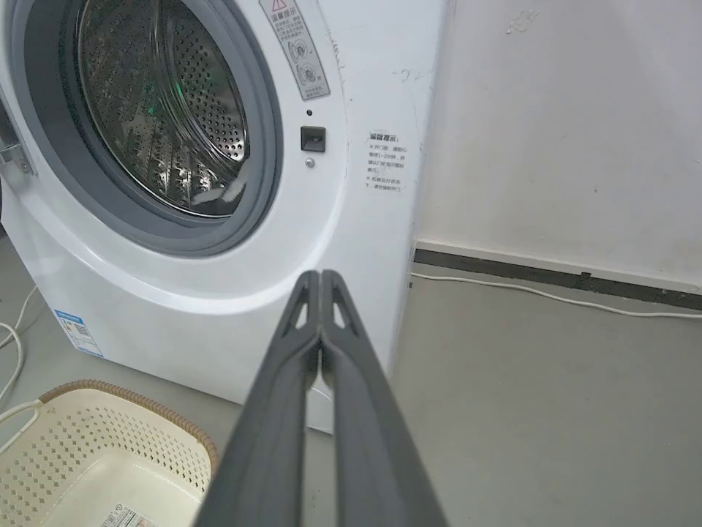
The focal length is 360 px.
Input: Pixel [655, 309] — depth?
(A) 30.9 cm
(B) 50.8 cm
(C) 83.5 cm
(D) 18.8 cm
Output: (C) 83.5 cm
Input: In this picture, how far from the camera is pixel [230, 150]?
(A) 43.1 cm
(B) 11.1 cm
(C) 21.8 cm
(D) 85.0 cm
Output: (A) 43.1 cm
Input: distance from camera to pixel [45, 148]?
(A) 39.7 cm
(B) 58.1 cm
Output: (A) 39.7 cm
